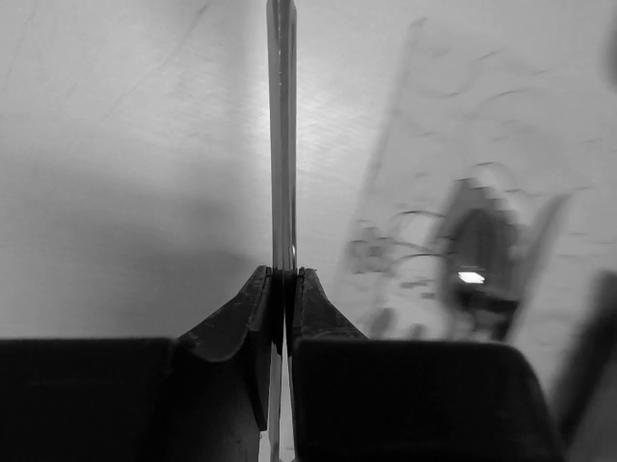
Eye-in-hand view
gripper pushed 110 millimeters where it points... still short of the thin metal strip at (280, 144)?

No

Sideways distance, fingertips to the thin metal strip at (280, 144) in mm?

Left: 5 millimeters

